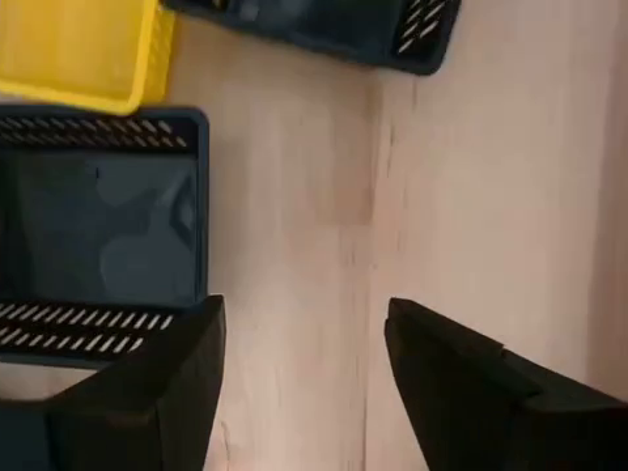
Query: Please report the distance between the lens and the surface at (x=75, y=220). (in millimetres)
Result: ~221 mm.
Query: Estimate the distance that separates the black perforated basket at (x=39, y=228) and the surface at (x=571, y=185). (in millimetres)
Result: ~281 mm.
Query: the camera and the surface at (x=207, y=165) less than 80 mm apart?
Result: No.
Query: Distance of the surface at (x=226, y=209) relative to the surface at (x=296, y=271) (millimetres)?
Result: ~49 mm.
